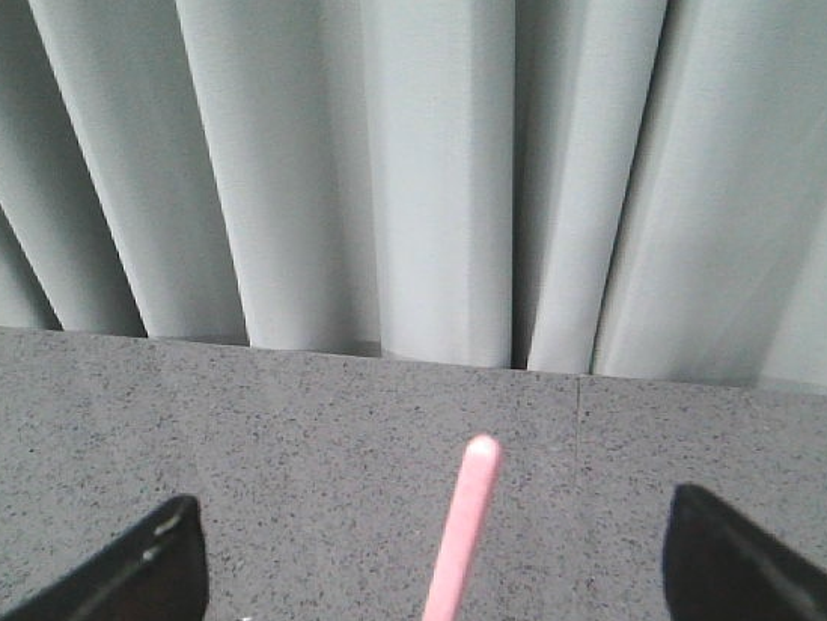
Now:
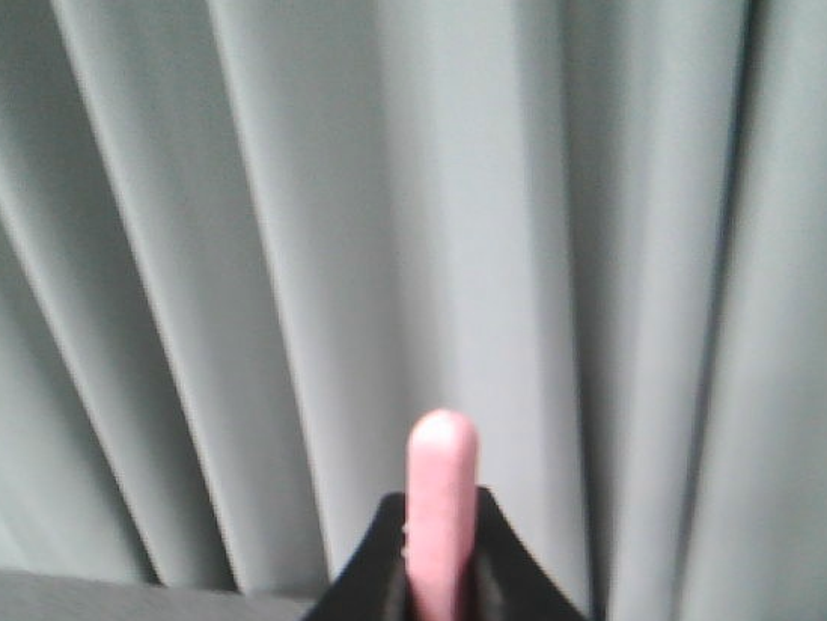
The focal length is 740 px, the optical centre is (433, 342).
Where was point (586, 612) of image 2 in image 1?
[505, 353]
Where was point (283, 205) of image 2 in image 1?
out of view
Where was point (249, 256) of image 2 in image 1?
out of view
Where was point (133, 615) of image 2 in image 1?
[30, 355]
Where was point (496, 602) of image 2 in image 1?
on the gripper
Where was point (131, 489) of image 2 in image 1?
[16, 219]
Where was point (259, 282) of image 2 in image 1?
out of view
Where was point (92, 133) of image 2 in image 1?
out of view
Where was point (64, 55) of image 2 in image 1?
out of view
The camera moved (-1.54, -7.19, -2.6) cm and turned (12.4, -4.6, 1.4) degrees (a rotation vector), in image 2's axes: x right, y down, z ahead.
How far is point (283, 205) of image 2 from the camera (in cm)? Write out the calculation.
Same point in image 1: out of view, so can't triangulate
Depth ≈ 40.6 cm
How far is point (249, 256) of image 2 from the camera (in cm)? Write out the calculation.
Same point in image 1: out of view, so can't triangulate
Depth ≈ 47.7 cm
